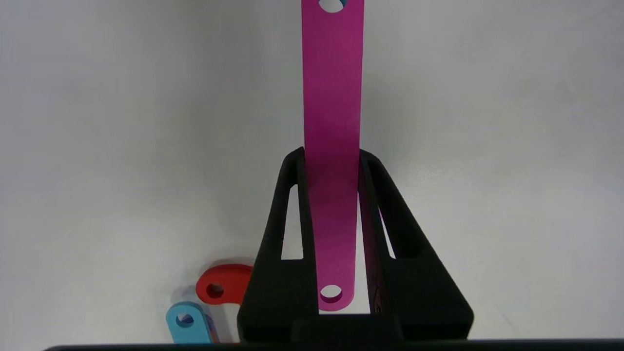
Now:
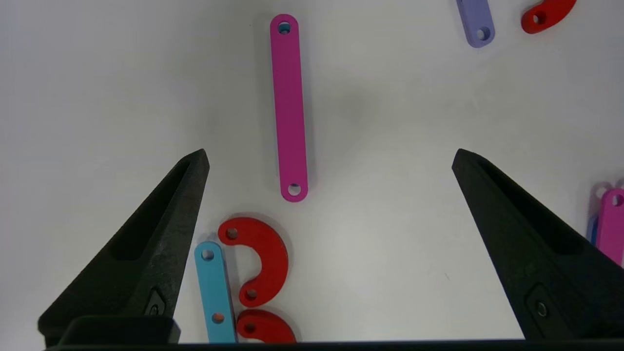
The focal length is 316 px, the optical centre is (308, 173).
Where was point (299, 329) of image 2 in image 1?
out of view
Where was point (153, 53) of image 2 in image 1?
[66, 33]
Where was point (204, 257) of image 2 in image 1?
[182, 322]
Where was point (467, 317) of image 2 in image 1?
out of view
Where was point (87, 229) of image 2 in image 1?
[20, 288]
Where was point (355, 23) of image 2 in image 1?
out of view
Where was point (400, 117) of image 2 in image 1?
[455, 112]
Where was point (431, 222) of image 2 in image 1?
[492, 257]
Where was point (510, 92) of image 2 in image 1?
out of view
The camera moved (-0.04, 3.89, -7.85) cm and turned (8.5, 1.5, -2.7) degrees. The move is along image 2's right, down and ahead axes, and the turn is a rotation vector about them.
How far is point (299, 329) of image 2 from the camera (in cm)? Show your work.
Match in image 1: out of view, so can't triangulate
Estimated depth ≈ 25.3 cm
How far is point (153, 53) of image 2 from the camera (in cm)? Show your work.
Match in image 1: (66, 33)
Lens distortion: small
Corrected for the turn = (66, 33) rotated by (-8.5, -1.5, 2.7) degrees = (72, 73)
Shift in x = 72 − 153 = -81 px
Pixels from centre = 72 − 308 = -236 px
Depth = (focal length × move right − pixels from centre × move ahead) / shift = (316 × (-0.04) − (-236) × (-7.85)) / (-81) = (-12.64 − 1852.6) / (-81) = -1865.24 / (-81) = 23.0 cm
